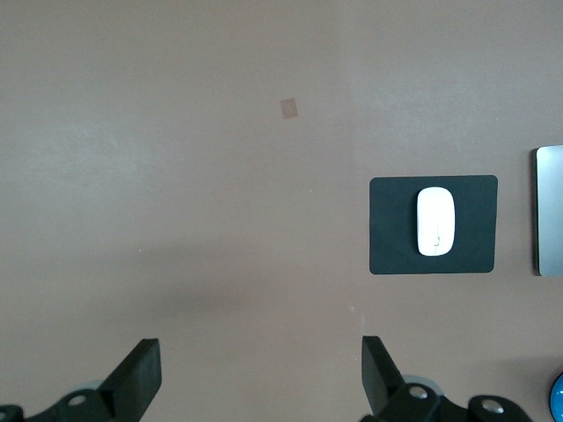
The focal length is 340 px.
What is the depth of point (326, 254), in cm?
57.1
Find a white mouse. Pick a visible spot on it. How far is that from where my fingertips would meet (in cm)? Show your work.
Where the fingertips would meet: at (262, 343), depth ~ 16.4 cm
White mouse: at (435, 204), depth ~ 53.9 cm
Ahead = object depth - fingertip depth = 53.9 - 16.4 = 37.5 cm
Right of the fingertips ~ 24.9 cm
Down from the fingertips ~ -7.9 cm
Distance = sqrt(ahead**2 + right**2 + down**2) = sqrt(37.5**2 + 24.9**2 + (-7.9)**2) = 45.7 cm
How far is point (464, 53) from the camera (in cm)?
52.4
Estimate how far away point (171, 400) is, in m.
0.61
